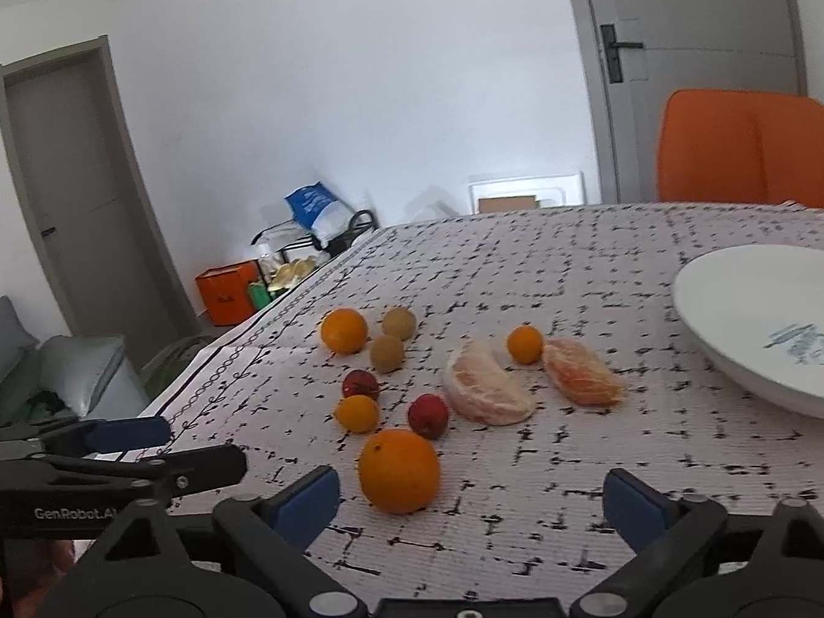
the small orange at (396, 462) grasp width - 3.9 centimetres.
more distant: the white bowl at (817, 332) or the small orange at (396, 462) - The white bowl.
